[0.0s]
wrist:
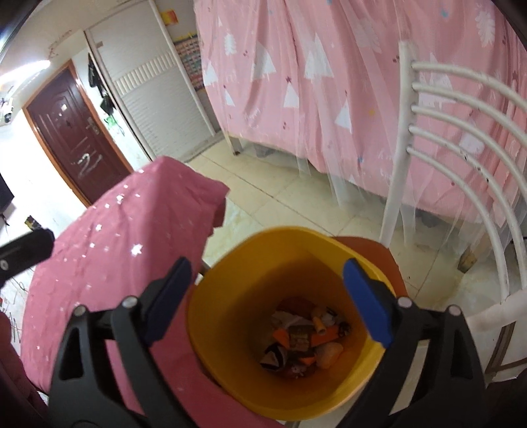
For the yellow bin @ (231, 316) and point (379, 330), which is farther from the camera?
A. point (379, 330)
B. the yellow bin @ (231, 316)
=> B
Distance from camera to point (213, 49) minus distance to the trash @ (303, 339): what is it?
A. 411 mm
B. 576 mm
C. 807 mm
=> C
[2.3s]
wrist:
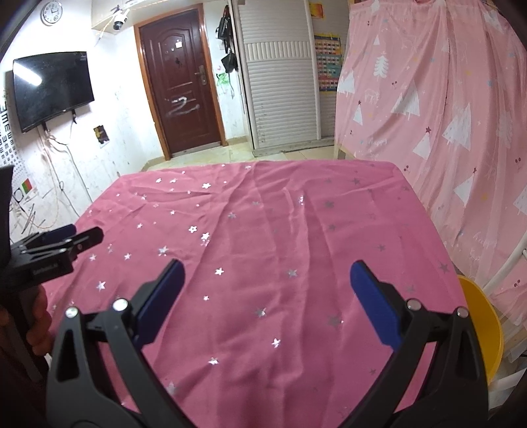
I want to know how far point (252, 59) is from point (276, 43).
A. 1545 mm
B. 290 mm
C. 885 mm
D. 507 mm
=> B
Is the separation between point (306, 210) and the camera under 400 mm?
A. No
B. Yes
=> B
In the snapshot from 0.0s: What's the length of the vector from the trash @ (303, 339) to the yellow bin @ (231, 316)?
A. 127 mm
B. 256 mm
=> A
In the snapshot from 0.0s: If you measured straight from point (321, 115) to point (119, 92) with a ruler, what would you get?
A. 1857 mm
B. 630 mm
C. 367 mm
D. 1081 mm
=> A
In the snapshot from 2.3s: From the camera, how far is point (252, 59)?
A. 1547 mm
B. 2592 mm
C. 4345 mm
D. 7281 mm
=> A
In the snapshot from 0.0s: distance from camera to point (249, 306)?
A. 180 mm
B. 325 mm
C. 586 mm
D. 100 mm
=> B
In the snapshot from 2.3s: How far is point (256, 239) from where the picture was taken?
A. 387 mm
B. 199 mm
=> B
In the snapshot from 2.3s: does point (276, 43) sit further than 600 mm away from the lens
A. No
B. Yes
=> B
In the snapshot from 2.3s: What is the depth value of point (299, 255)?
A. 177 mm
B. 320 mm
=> A
